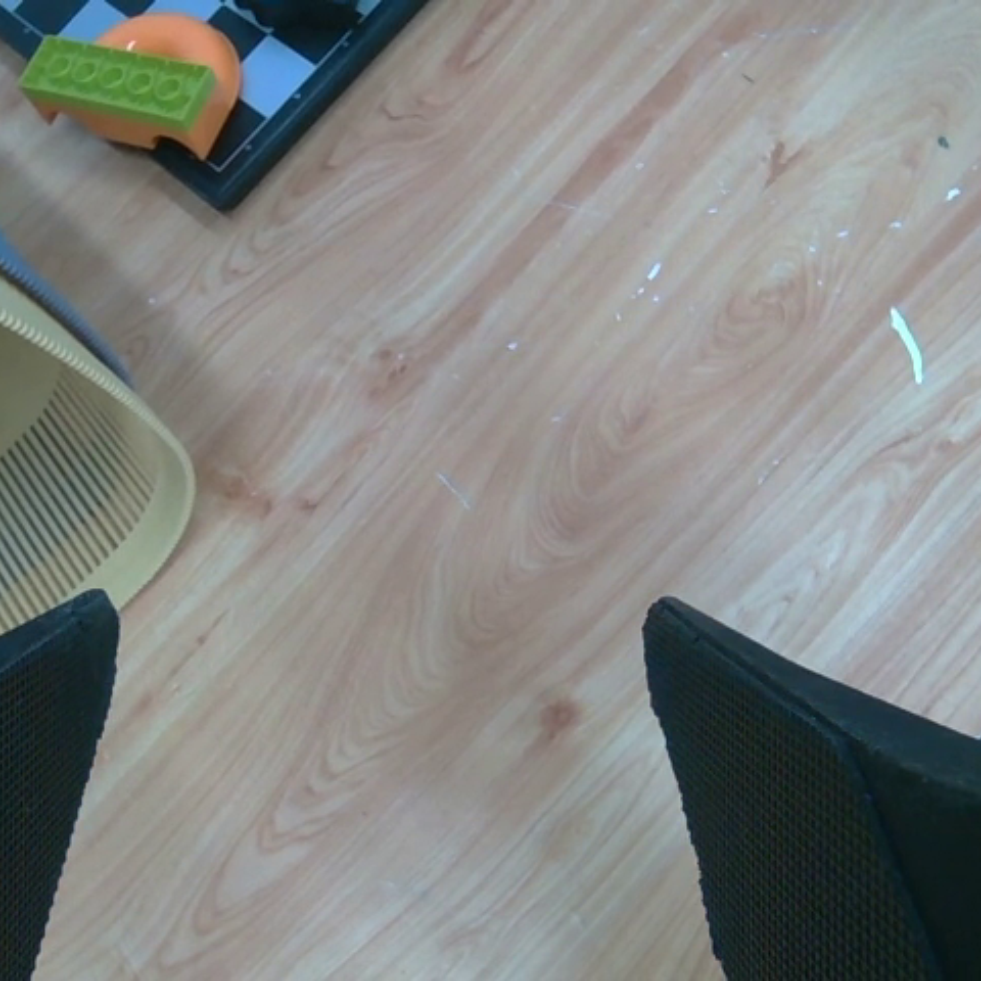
The horizontal offset in the image from the tool tip to the green block is 150mm left.
The gripper's remaining advance to be level with the green block is 349mm.
